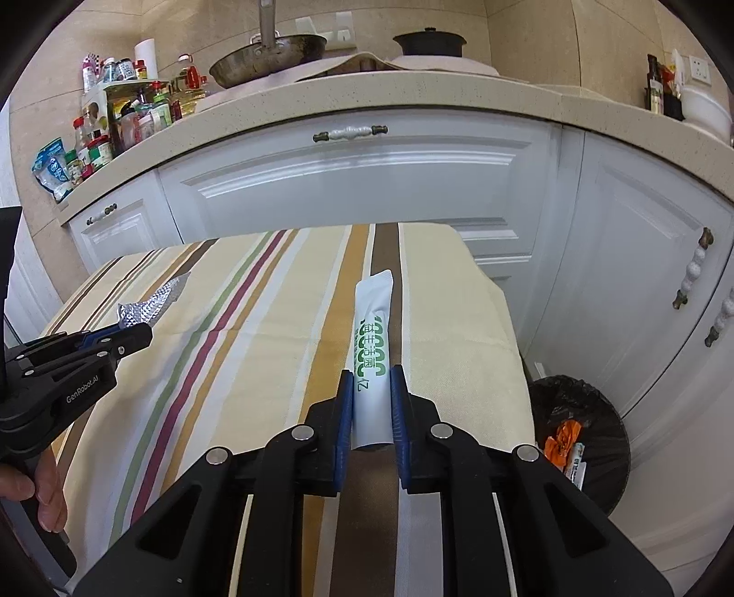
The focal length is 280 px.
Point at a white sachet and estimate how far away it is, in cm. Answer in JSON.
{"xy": [370, 421], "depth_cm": 10.1}
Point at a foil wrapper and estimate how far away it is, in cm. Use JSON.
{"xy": [146, 312], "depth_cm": 15.9}
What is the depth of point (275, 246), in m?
0.34
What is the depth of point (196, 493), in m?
0.05
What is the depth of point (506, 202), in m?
0.49
